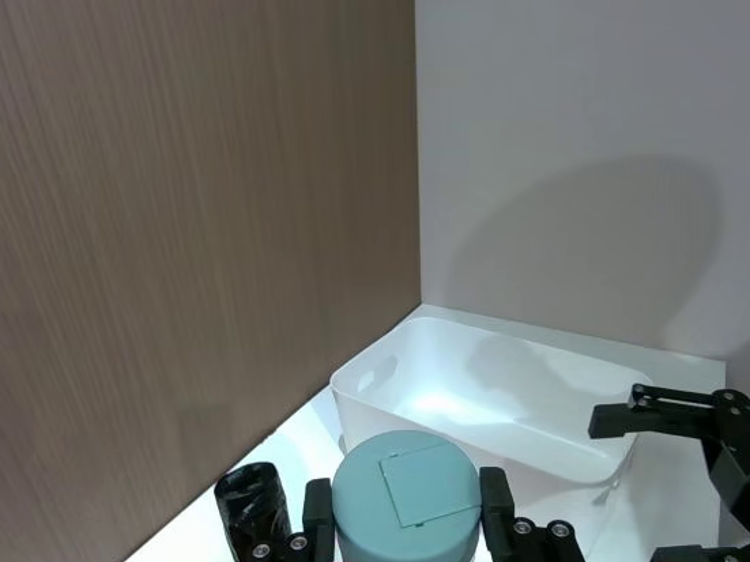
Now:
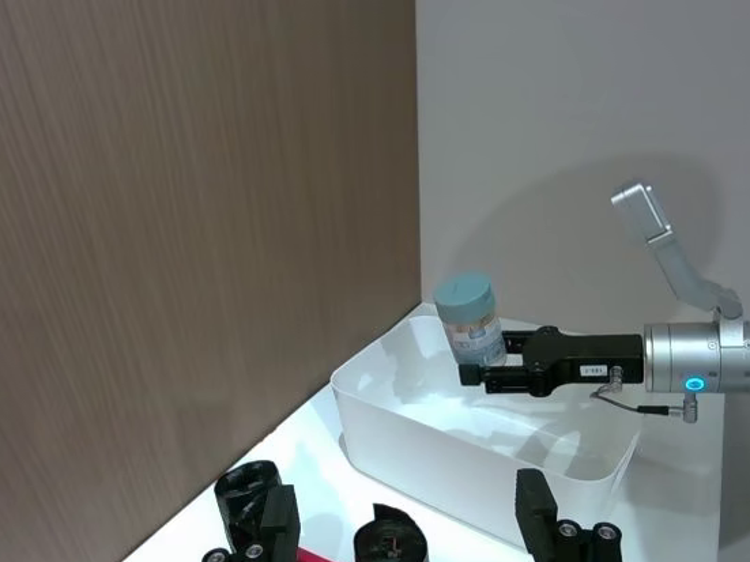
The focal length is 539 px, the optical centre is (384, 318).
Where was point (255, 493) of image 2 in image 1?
[254, 495]
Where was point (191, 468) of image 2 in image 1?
[191, 470]
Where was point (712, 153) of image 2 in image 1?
[711, 153]
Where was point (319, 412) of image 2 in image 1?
[318, 414]
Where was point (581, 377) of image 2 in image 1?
moved
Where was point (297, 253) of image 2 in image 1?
[296, 255]
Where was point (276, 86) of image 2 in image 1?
[276, 88]
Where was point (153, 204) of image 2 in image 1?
[152, 206]
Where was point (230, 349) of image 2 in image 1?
[230, 350]
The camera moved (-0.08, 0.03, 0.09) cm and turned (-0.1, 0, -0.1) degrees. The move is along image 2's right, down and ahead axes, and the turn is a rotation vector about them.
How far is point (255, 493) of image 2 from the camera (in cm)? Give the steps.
Same point in image 1: (254, 495)
Lens distortion: small
With the camera's turn undone = (254, 495) rotated by (0.1, 0, 0.1) degrees = (254, 494)
Disparity in x = 254 - 255 = -1 px, too small to triangulate
Estimated depth ≈ 36.5 cm
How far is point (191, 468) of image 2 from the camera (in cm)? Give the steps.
Same point in image 1: (191, 470)
Lens distortion: small
With the camera's turn undone = (191, 470) rotated by (0.1, 0, 0.1) degrees = (191, 469)
Disparity in y = 469 - 468 = 1 px, too small to triangulate
Estimated depth ≈ 58.1 cm
